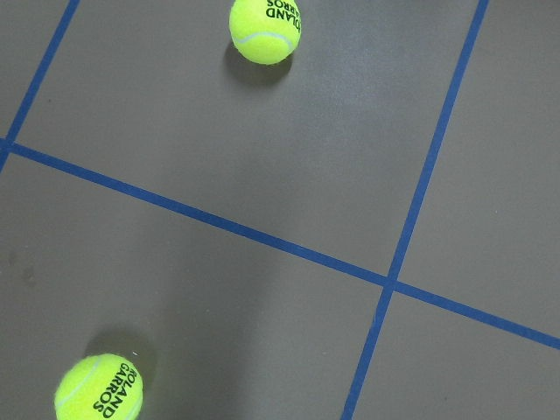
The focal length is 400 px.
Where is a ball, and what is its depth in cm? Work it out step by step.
Position in the image: (265, 26)
Opposite edges: (230, 32), (300, 32)
Apparent size = 300 - 230 = 70 px
True size ~ 6.4 cm
Depth = focal length * true size / apparent size = 400 * 6.4 / 70 = 36.6 cm
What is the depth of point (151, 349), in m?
0.381
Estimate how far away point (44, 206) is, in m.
0.394
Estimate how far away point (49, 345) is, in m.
0.380
